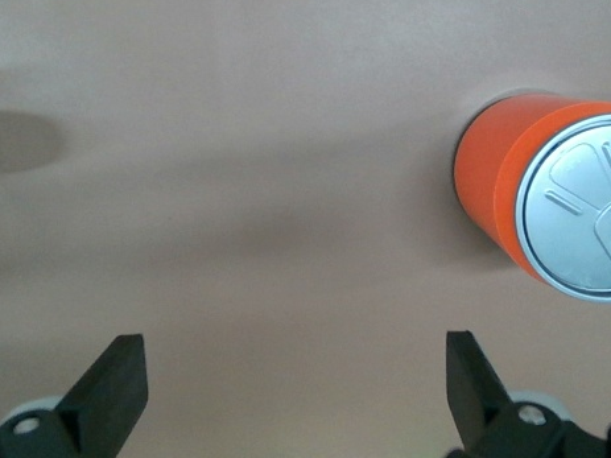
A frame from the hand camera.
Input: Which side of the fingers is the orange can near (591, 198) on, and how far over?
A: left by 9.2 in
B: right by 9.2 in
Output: B
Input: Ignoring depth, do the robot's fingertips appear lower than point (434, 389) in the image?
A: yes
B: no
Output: B
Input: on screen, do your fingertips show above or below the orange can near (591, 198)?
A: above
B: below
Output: B
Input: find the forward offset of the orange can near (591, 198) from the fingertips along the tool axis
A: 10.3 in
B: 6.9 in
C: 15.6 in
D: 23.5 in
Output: A
